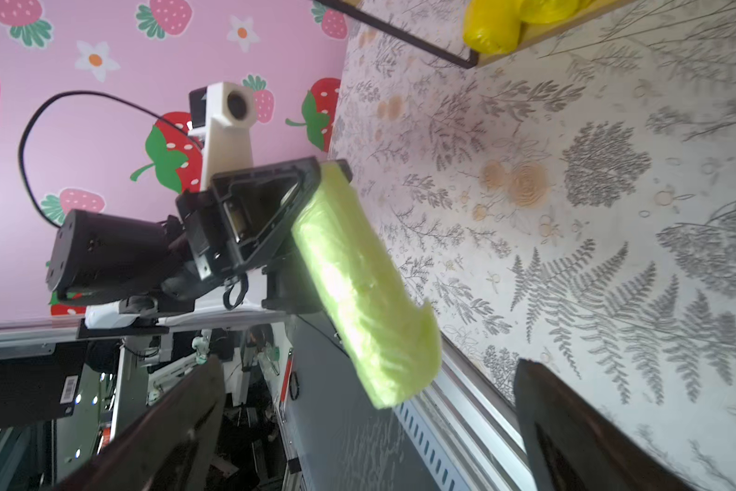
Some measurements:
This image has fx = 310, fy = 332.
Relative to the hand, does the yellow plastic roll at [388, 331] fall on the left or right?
Right
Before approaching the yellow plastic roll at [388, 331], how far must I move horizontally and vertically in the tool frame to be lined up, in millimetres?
Right by 11 mm and down by 45 mm
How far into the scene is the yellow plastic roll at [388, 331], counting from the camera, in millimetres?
Approximately 170 mm
